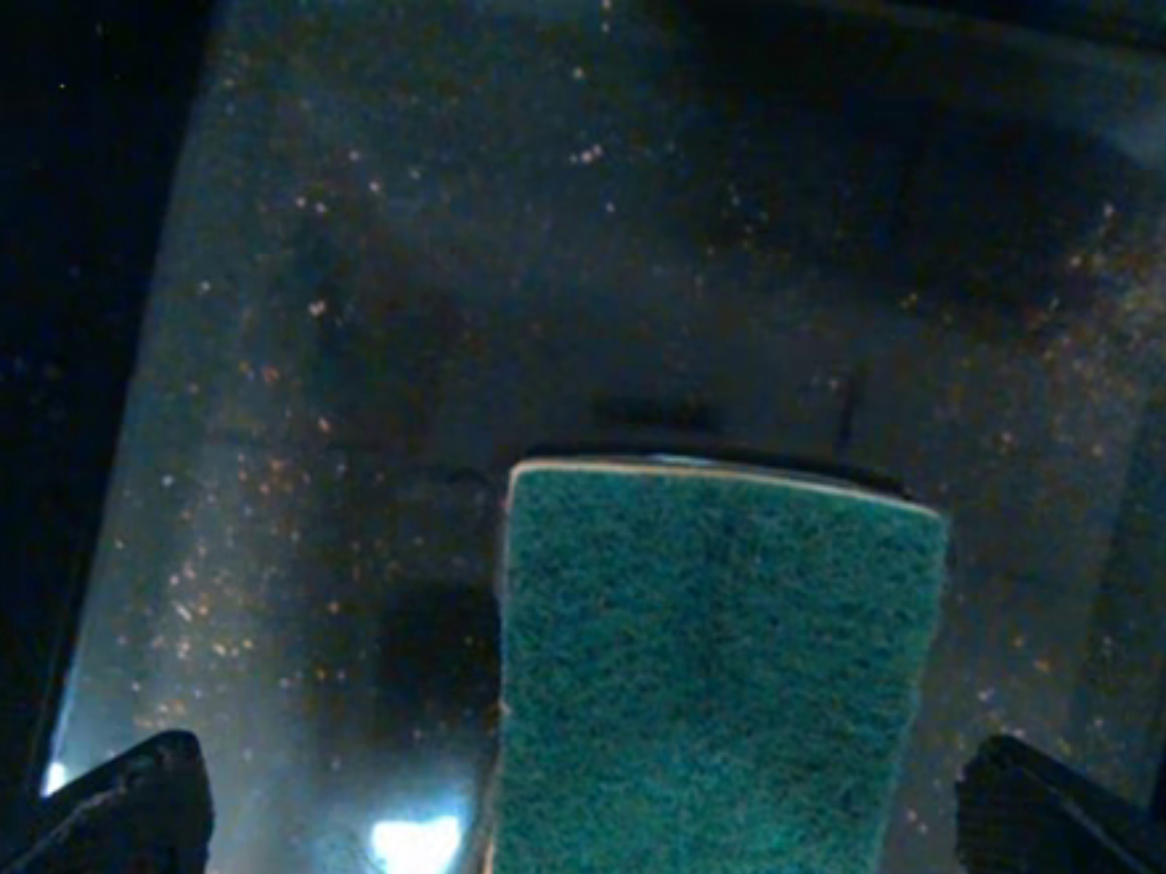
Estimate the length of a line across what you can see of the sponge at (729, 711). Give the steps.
Actual size ≈ 5.1 cm
Edges: (501, 699), (913, 721)
Size in the image = √((913 - 501)² + (721 - 699)²) = 413 px
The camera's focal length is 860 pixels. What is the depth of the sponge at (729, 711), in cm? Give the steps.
Depth = focal length × actual size / size in the image = 860 × 5.1 / 413 = 10.6 cm
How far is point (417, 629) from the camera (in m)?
0.137
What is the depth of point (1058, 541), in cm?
13.3
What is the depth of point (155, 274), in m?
0.138
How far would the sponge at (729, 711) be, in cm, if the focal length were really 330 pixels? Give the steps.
Depth = focal length × actual size / size in the image = 330 × 5.1 / 413 = 4.1 cm
